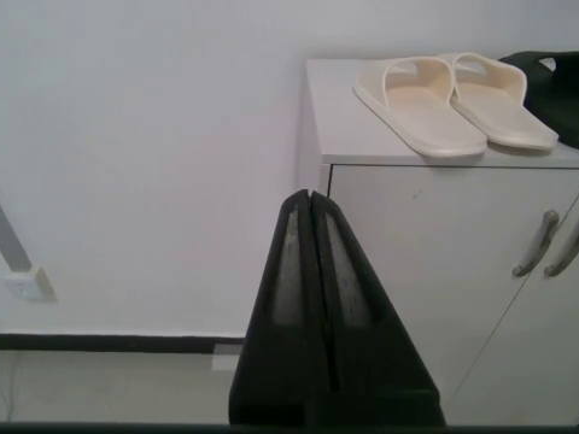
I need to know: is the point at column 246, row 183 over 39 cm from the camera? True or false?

true

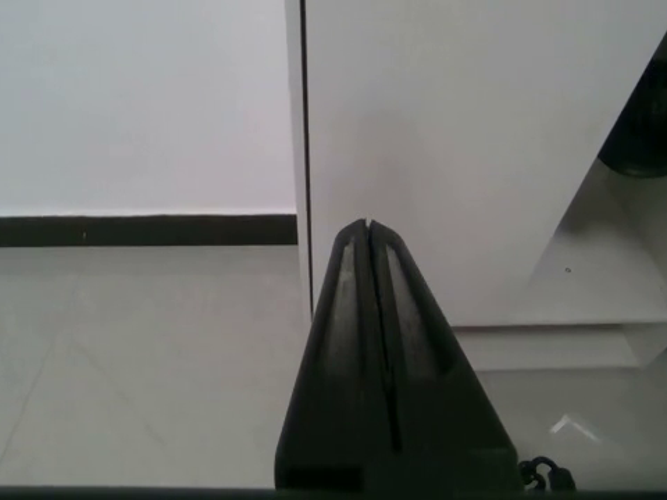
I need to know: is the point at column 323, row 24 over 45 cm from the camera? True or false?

false

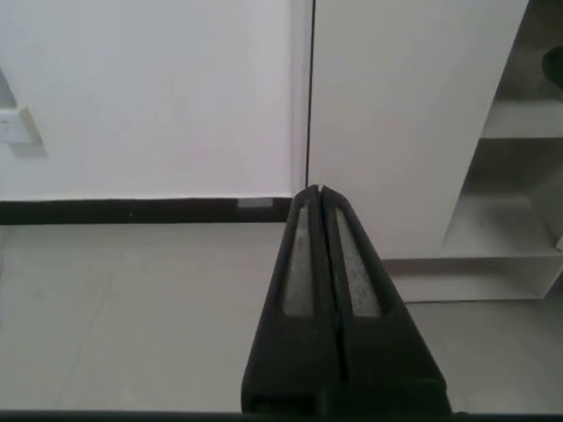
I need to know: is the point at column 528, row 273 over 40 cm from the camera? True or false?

true

